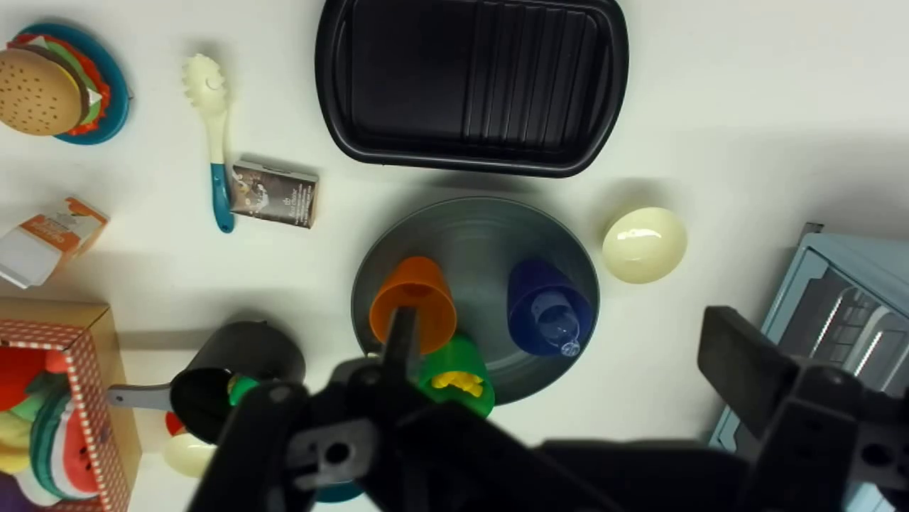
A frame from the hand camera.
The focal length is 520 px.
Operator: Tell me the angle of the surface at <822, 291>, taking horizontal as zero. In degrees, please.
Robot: 75
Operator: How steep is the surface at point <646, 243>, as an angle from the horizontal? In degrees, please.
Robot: 8
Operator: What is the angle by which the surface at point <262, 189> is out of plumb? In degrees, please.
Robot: 89
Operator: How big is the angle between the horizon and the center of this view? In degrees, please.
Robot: 62
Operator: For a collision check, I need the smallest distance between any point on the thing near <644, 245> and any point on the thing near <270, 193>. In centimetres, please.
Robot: 27.7
